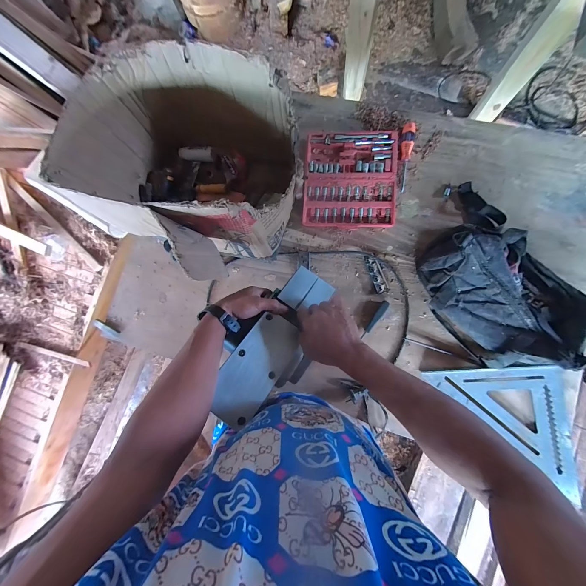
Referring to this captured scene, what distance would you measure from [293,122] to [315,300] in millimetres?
380

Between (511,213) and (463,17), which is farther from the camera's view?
(463,17)

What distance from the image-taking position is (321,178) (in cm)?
66.5

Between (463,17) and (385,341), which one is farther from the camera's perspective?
(463,17)

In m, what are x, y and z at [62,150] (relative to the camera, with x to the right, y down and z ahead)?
(-0.445, -0.276, 0.480)

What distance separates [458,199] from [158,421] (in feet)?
2.586

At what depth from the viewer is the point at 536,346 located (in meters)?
0.533

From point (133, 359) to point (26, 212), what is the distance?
87.0cm

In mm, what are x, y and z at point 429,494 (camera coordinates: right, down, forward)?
(587, 865, 1071)

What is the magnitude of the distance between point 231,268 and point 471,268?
0.595m

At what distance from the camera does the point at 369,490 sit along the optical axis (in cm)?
27.8

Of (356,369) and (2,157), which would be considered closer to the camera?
(356,369)

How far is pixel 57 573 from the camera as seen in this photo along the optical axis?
18.9 cm

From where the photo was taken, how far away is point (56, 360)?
1081 mm

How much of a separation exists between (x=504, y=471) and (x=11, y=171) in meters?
1.871

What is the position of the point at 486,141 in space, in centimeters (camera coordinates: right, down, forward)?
(50.1, -39.4, 64.7)

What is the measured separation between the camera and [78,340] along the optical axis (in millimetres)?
1071

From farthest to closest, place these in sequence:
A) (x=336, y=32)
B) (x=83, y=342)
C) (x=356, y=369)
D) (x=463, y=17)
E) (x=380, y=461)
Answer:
(x=336, y=32) → (x=463, y=17) → (x=83, y=342) → (x=356, y=369) → (x=380, y=461)

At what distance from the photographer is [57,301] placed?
108.6 centimetres

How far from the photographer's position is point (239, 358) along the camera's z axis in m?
0.459

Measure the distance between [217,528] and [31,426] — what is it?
139.5 centimetres

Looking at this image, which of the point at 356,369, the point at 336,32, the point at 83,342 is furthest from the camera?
the point at 336,32

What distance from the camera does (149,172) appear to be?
697mm
